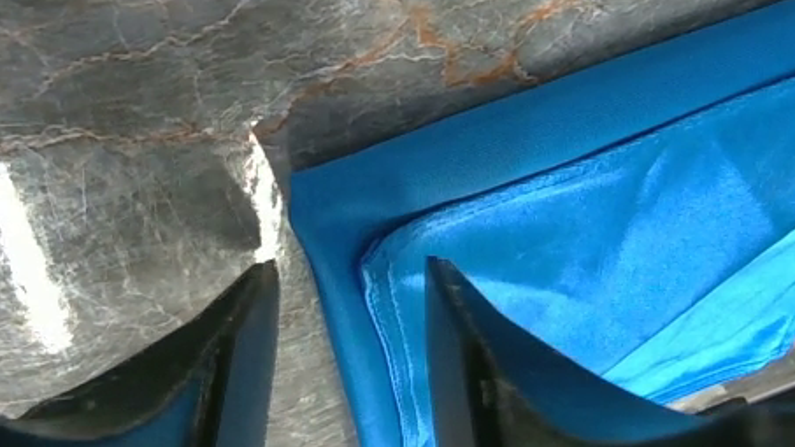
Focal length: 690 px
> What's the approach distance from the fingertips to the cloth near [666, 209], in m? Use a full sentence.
Depth-wise, along the approach, the cloth lies in front of the fingers by 0.041 m.
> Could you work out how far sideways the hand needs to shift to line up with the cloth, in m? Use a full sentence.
The lateral offset of the cloth from the gripper fingertips is 0.091 m to the right.
